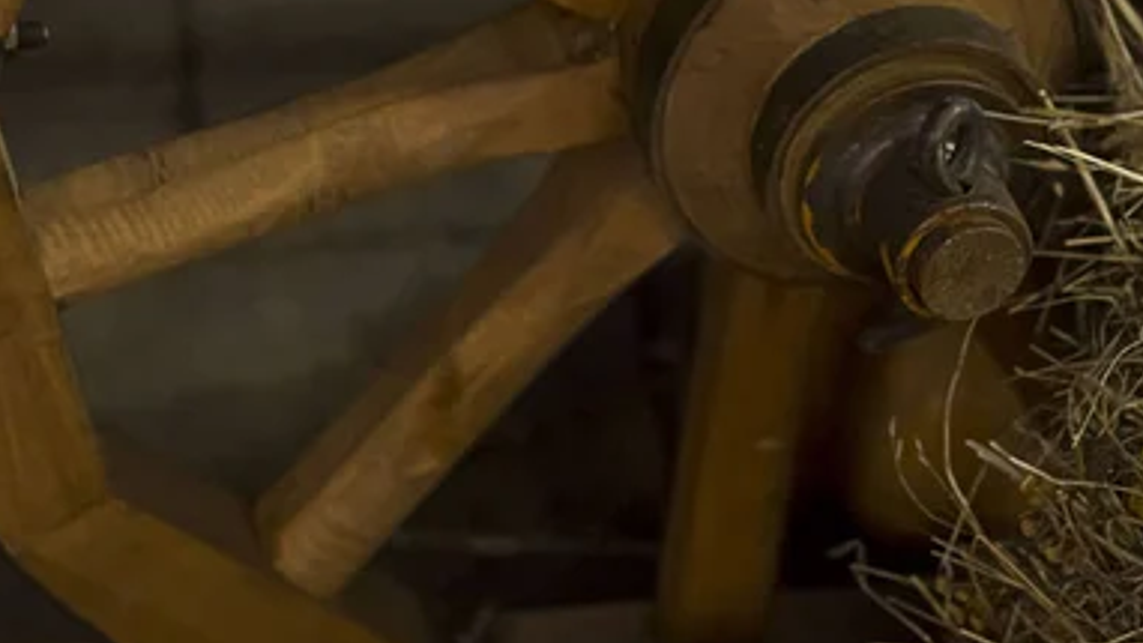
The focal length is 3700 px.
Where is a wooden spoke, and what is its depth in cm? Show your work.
Location: (327, 154)
Edge pixels: (40, 249), (614, 64)
Span in pixels = √((614 - 40)² + (249 - 64)²) = 603 px
Physical span ≈ 27.1 cm
Distance = focal length × physical span / span in pixels = 3700 × 27.1 / 603 = 166.3 cm
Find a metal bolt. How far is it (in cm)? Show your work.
Location: (967, 264)
Edge pixels: (911, 297), (1027, 231)
Span in pixels = √((1027 - 911)² + (297 - 231)²) = 133 px
Physical span ≈ 5.6 cm
Distance = focal length × physical span / span in pixels = 3700 × 5.6 / 133 = 155.8 cm
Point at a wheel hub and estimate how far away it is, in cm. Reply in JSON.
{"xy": [857, 82], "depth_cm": 160.0}
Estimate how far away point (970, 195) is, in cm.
155.0
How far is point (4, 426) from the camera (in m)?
1.645
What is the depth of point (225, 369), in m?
2.099
